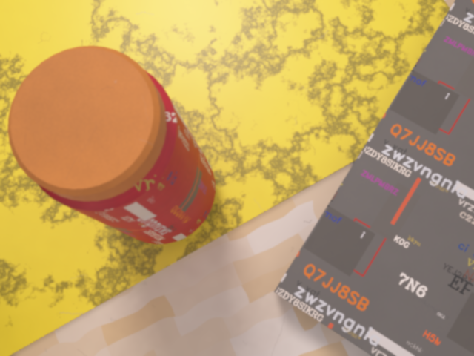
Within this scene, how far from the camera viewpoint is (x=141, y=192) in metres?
0.235

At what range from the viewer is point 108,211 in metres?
0.238

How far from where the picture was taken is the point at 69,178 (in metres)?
0.219

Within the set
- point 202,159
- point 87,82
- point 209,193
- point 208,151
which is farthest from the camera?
point 208,151

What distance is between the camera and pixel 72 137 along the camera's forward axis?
222mm

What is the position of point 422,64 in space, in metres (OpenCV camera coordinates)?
(0.100, -0.061, 0.336)

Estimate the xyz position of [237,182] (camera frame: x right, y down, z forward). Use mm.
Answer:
(0, 2, 353)

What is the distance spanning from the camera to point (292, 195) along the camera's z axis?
348 mm

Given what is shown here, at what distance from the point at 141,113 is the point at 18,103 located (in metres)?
0.047

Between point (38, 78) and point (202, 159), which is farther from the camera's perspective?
point (202, 159)

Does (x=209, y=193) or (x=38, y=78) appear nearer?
(x=38, y=78)

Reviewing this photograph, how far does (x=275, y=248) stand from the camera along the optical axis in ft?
1.129

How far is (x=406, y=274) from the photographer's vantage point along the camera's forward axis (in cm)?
31.3

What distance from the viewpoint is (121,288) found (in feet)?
1.137

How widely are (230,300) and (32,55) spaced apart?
193 millimetres

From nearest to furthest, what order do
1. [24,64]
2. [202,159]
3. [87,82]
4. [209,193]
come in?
[87,82], [202,159], [209,193], [24,64]

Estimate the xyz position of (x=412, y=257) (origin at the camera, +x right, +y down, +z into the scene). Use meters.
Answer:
(0.089, 0.040, 0.314)

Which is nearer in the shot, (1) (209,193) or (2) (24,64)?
(1) (209,193)

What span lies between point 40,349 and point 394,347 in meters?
0.191

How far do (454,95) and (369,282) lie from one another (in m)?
0.109

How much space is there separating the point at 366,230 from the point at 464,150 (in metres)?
0.066

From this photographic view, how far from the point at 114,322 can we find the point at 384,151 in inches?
6.87

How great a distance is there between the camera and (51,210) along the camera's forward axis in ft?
1.183
